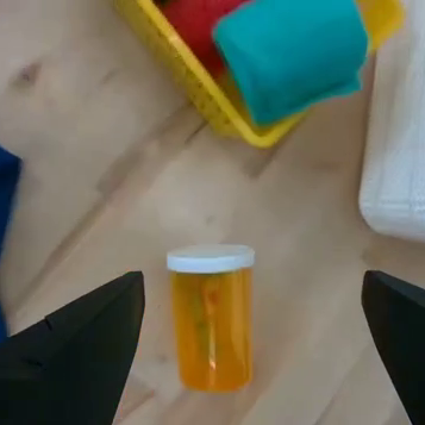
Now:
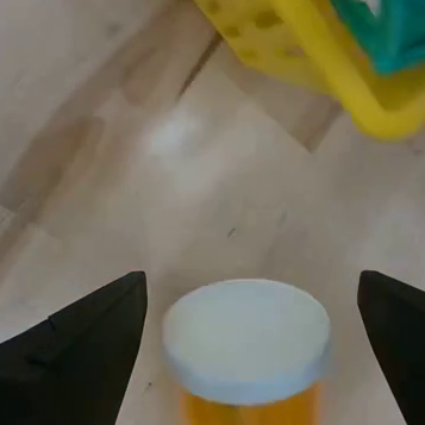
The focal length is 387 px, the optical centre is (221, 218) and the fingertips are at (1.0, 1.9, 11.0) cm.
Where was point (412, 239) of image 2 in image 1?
[319, 239]
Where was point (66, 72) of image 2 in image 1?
[134, 130]
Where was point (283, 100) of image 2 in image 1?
[239, 152]
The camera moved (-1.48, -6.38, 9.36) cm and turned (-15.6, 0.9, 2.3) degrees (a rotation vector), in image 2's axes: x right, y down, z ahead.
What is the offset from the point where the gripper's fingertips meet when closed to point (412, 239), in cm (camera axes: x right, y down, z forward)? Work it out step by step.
Same point in image 1: (319, 239)
Lens distortion: small
Corrected for the turn = (319, 239) rotated by (15.6, -0.9, -2.3) degrees = (313, 128)
Disparity in y = 128 − 239 = -111 px
Pixels from centre = 128 − 218 = -90 px
Depth = (focal length × move down − pixels from centre × move ahead) ÷ disparity = (387 × (-6.38) − (-90) × 9.36) ÷ (-111) = (-2469.06 − (-842.4)) ÷ (-111) = -1626.66 ÷ (-111) = 14.7 cm
Right of the camera = (x − centre x) × depth ÷ focal length = (412 − 221) × 14.7 ÷ 387 = 7.3 cm
Down from the camera = (y − centre y) × depth ÷ focal length = (239 − 218) × 14.7 ÷ 387 = 0.8 cm
Offset = (right, down, depth) − fingertips = (7.3, 0.8, 14.7) − (1.0, 1.9, 11.0) = (6.3, -1.1, 3.7) cm
Would the fingertips close on that exact spot? no
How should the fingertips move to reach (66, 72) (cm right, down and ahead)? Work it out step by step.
Same point in image 1: (134, 130)
Lens distortion: small
Corrected for the turn = (134, 130) rotated by (15.6, -0.9, -2.3) degrees = (112, 12)
Disparity in y = 12 − 72 = -60 px
Pixels from centre = 12 − 218 = -206 px
Depth = (focal length × move down − pixels from centre × move ahead) ÷ disparity = (387 × (-6.38) − (-206) × 9.36) ÷ (-60) = (-2469.06 − (-1928.16)) ÷ (-60) = -540.9 ÷ (-60) = 9.0 cm
Right of the camera = (x − centre x) × depth ÷ focal length = (66 − 221) × 9.0 ÷ 387 = -3.6 cm
Down from the camera = (y − centre y) × depth ÷ focal length = (72 − 218) × 9.0 ÷ 387 = -3.4 cm
Offset = (right, down, depth) − fingertips = (-3.6, -3.4, 9.0) − (1.0, 1.9, 11.0) = (-4.6, -5.3, -2.0) cm
Would the fingertips close on that exact spot? no
